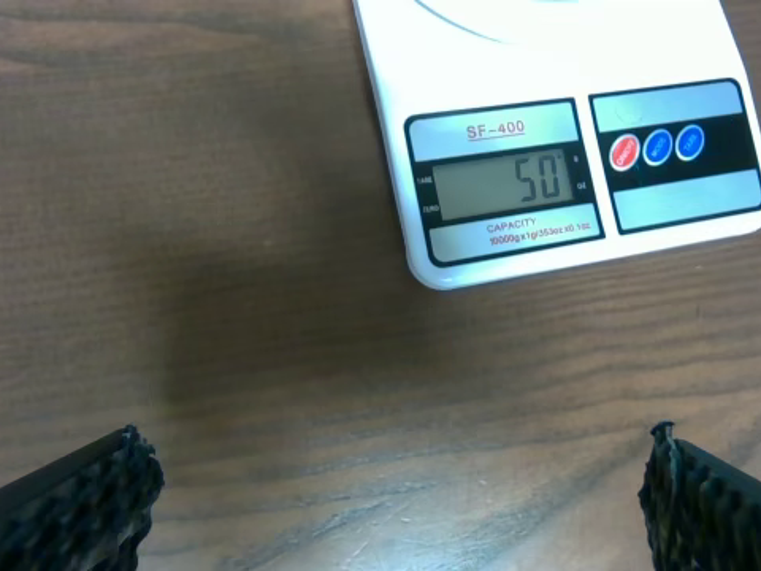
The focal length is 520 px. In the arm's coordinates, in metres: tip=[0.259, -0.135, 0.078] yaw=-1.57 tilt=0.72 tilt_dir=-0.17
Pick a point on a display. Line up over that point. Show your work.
Display: pixel (519, 181)
Going straight down, the gripper lands at: (365, 445)
Error right in the picture ≈ 0.052 m
Error up in the picture ≈ 0.094 m
Picture right, in the arm's axes = (cos(yaw), sin(yaw)) = (cos(-1.57), sin(-1.57)) = (0.001, -1.000)
Picture up, in the arm's axes = (-sin(yaw), cos(yaw)) = (1.000, 0.001)
Move = error right * picture right + error up * picture up = 0.052 * (0.001, -1.000) + 0.094 * (1.000, 0.001) = (0.094, -0.052) m
New position = tip + move = (0.259, -0.135) + (0.094, -0.052) = (0.353, -0.187) m
Distance to move = sqrt(0.094^2 + (-0.052)^2) = 0.107 m
Lined up before the move (within 0.02 m)? 0.107 >= 0.02, so no
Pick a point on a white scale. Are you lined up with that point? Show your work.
White scale: pixel (576, 145)
Going straight down, the gripper lands at: (365, 445)
Error right in the picture ≈ 0.075 m
Error up in the picture ≈ 0.109 m
Picture right, in the arm's axes = (cos(yaw), sin(yaw)) = (cos(-1.57), sin(-1.57)) = (0.001, -1.000)
Picture up, in the arm's axes = (-sin(yaw), cos(yaw)) = (1.000, 0.001)
Move = error right * picture right + error up * picture up = 0.075 * (0.001, -1.000) + 0.109 * (1.000, 0.001) = (0.109, -0.075) m
New position = tip + move = (0.259, -0.135) + (0.109, -0.075) = (0.368, -0.210) m
Distance to move = sqrt(0.109^2 + (-0.075)^2) = 0.132 m
Lined up (within 0.02 m)? 0.132 >= 0.02, so no
